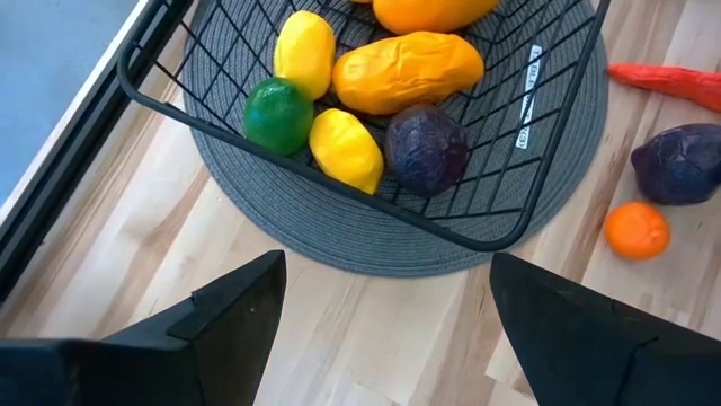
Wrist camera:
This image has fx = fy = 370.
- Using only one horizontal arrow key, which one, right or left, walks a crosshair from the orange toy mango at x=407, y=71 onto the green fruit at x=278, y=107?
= left
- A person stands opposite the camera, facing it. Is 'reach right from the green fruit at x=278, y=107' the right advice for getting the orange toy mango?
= no
